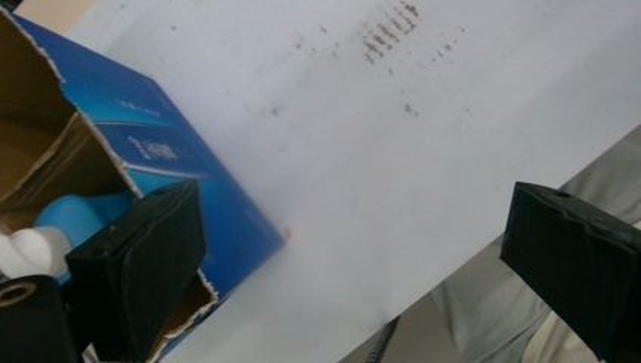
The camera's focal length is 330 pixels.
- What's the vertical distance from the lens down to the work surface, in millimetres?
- The camera is at 357 mm.
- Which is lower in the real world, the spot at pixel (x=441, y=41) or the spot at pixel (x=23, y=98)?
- The spot at pixel (x=441, y=41) is lower.
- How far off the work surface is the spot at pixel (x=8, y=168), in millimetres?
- It's 132 mm up.
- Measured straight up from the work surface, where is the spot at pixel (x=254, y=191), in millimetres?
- It's 0 mm up.
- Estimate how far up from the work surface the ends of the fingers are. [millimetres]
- I'd estimate 243 mm.
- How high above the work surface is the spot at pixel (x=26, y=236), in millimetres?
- Its height is 194 mm.
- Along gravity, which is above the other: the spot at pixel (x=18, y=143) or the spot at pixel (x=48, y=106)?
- The spot at pixel (x=18, y=143) is higher.
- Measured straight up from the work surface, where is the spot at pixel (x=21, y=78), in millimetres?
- Its height is 114 mm.
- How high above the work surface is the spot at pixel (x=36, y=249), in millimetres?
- Its height is 193 mm.
